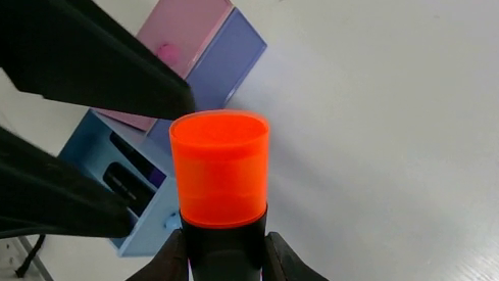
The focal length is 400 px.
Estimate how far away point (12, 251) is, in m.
0.577
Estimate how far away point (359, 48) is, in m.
0.405
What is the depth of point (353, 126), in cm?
39.4
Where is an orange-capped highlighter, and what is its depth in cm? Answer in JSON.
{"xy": [219, 147], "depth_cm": 10.3}
